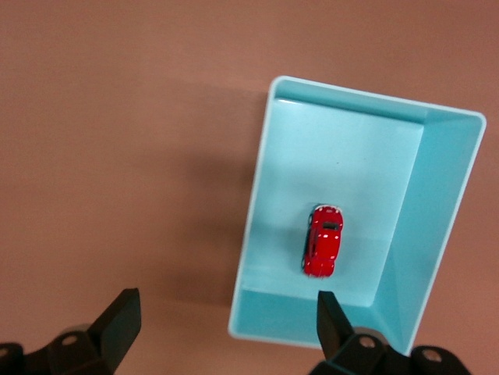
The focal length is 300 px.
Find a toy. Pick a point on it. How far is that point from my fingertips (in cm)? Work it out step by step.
Where the fingertips would meet: at (231, 298), depth ≈ 16.4 cm
Toy: at (323, 241), depth ≈ 42.4 cm
Forward = object depth - fingertip depth = 42.4 - 16.4 = 26.0 cm
Right of the fingertips ≈ 11.3 cm
Down from the fingertips ≈ 1.5 cm
Distance = sqrt(forward^2 + right^2 + down^2) = sqrt(26.0^2 + 11.3^2 + 1.5^2) = 28.4 cm
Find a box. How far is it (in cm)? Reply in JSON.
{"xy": [437, 235], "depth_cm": 37.2}
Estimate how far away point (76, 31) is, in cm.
39.5
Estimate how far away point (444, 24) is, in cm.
40.2
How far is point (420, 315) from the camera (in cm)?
38.0
